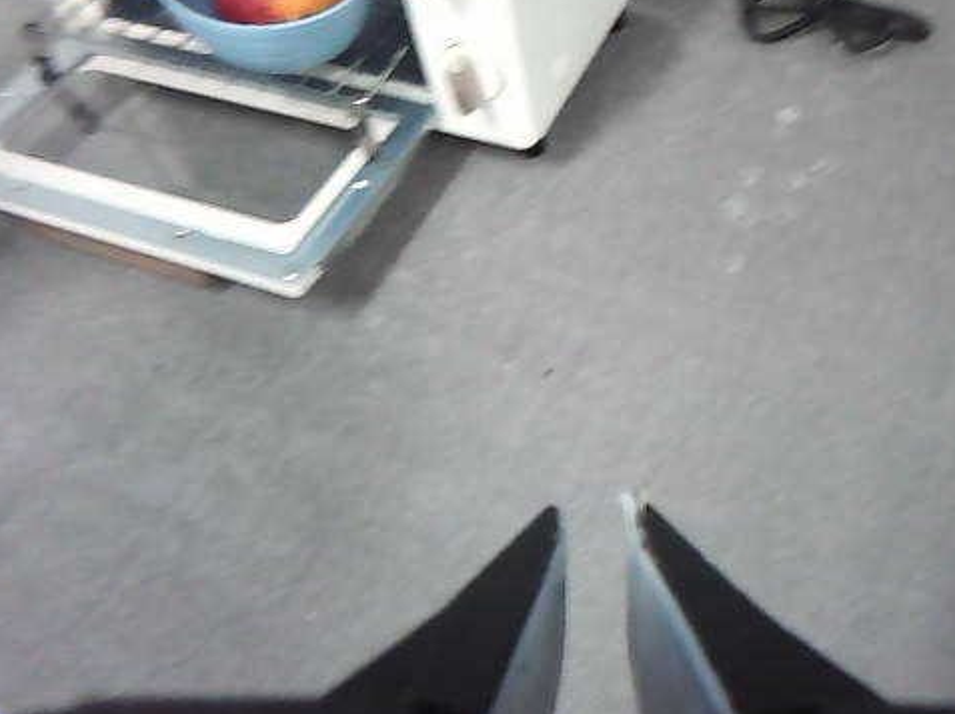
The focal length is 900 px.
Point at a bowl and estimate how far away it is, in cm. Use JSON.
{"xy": [275, 47], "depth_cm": 48.3}
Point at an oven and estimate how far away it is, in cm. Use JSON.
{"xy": [151, 147], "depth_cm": 61.2}
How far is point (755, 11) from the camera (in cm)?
64.7
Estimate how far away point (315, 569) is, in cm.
42.8
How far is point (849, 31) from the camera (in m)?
0.627
